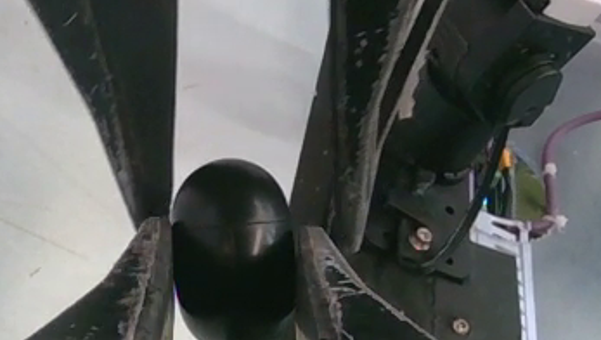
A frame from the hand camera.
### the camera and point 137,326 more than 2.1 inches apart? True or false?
True.

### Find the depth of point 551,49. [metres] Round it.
The depth is 0.40 metres.

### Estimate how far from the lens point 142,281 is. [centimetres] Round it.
Somewhere near 11 centimetres.

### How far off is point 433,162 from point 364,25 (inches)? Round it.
Roughly 13 inches.

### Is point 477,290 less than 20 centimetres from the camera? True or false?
False.

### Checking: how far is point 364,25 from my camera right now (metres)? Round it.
It's about 0.15 metres away.

